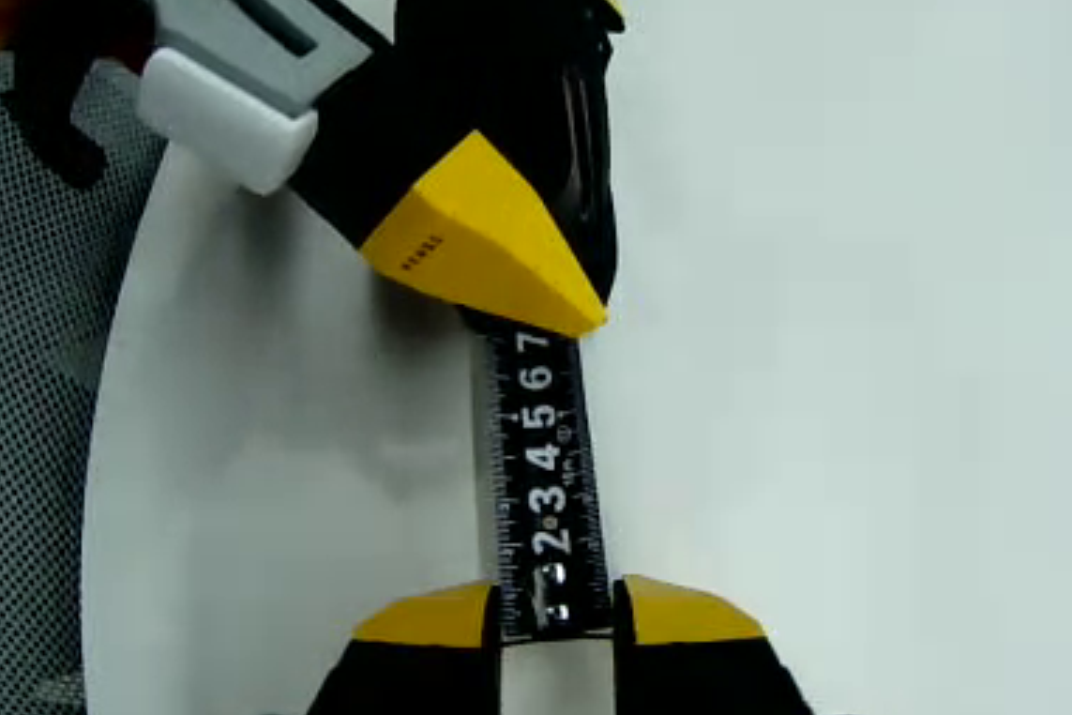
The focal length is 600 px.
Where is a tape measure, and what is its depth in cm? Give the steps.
Pixel: (538, 437)
Edge pixels: (490, 488), (594, 477)
Size in pixels = √((594 - 490)² + (488 - 477)²) = 105 px
Real size ≈ 2.3 cm
Distance from the camera = focal length × real size / size in pixels = 600 × 2.3 / 105 = 13.1 cm
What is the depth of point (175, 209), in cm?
19.5
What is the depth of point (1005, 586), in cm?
12.0
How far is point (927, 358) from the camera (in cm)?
15.4
